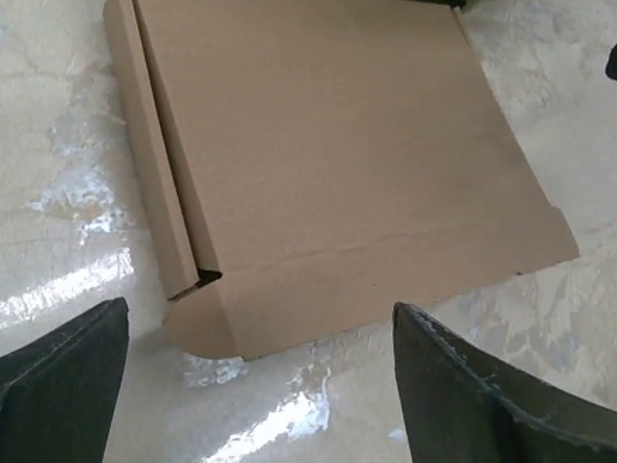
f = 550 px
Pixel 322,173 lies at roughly 8.9 inches from the camera.
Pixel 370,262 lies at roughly 8.6 inches from the camera.
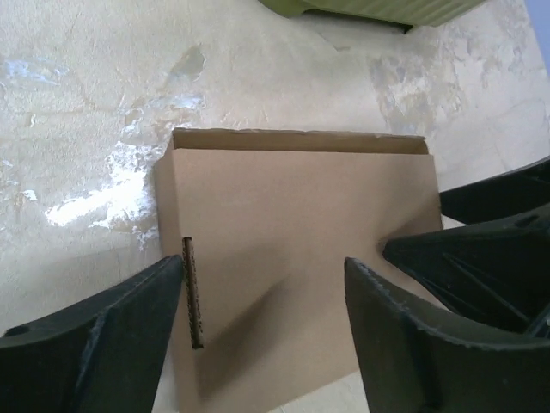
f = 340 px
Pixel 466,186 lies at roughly 9.7 inches from the camera.
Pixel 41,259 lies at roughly 5.8 inches from the camera.
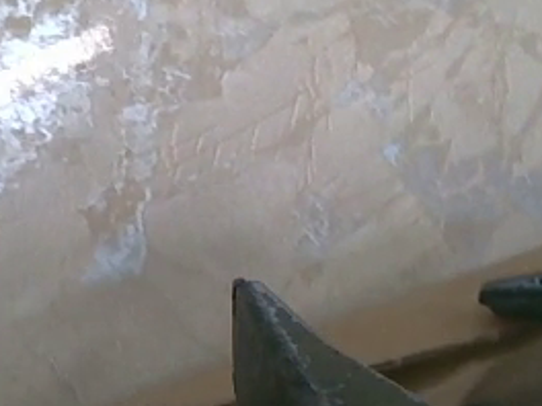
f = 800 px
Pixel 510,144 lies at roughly 12.8 inches from the camera.
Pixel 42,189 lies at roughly 8.8 inches from the camera.
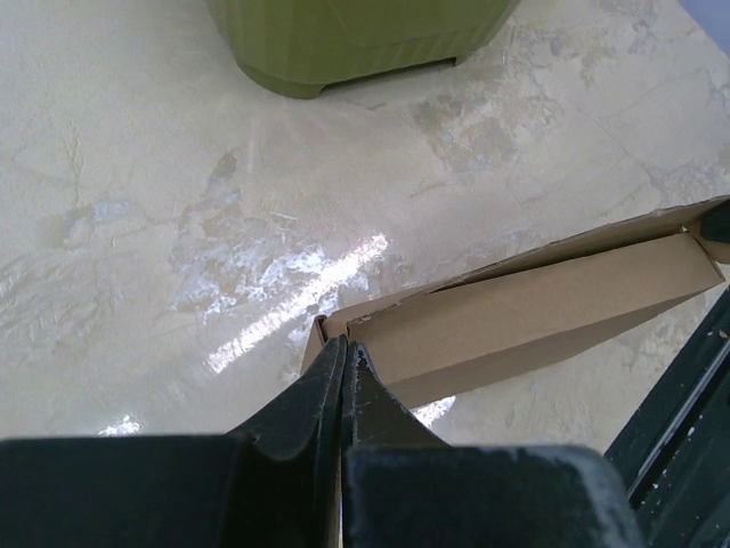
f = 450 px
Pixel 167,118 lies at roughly 12.1 inches from the camera.
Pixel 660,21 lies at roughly 19.0 inches from the camera.
